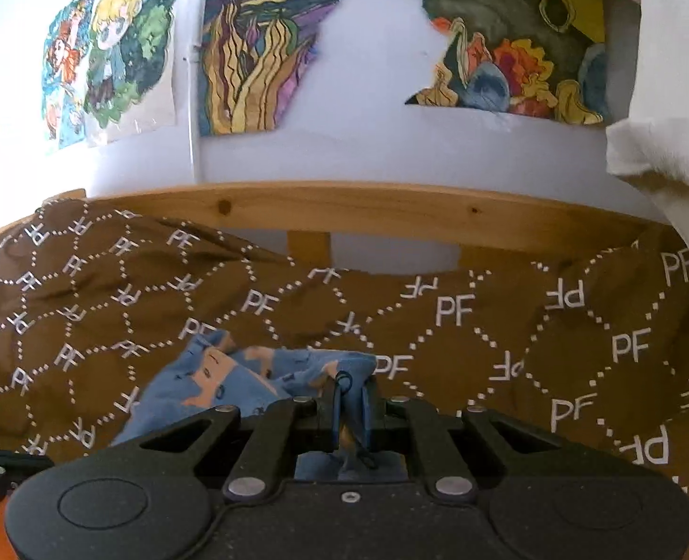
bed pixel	(386, 206)
